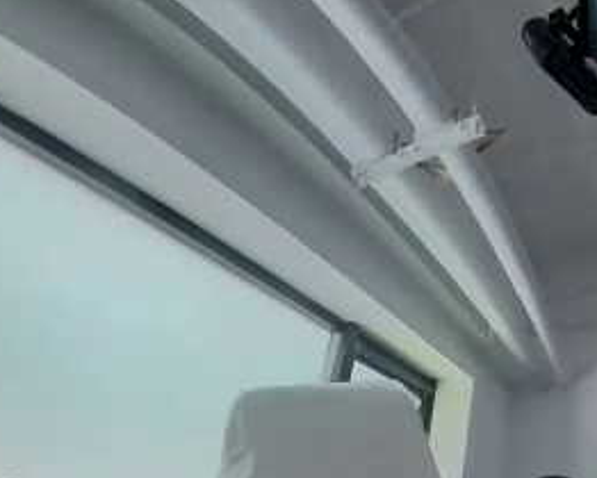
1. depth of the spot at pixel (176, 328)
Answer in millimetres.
approx. 1135 millimetres
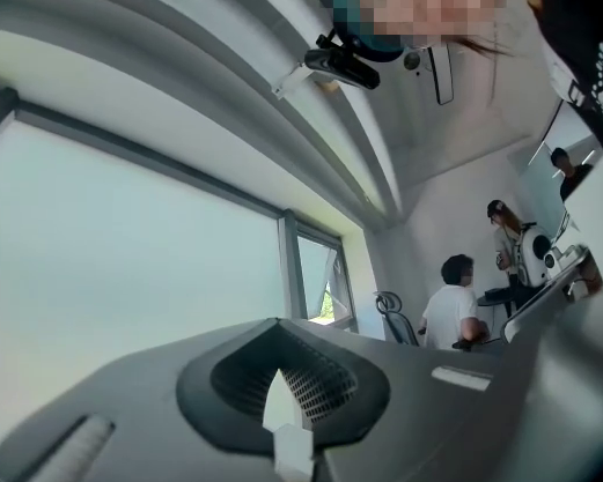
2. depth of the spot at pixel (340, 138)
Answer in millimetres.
approx. 937 millimetres
